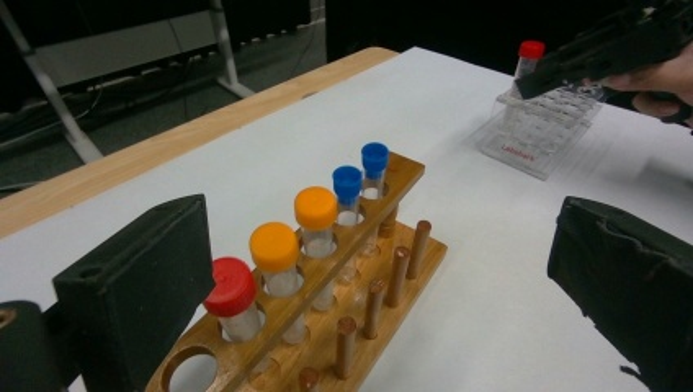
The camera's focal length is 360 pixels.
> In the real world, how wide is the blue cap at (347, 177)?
Just about 14 mm.
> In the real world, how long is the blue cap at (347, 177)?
Best guess, 21 mm.
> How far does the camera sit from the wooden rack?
Around 226 mm.
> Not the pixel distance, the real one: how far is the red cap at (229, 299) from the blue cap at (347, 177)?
It comes to 90 mm.
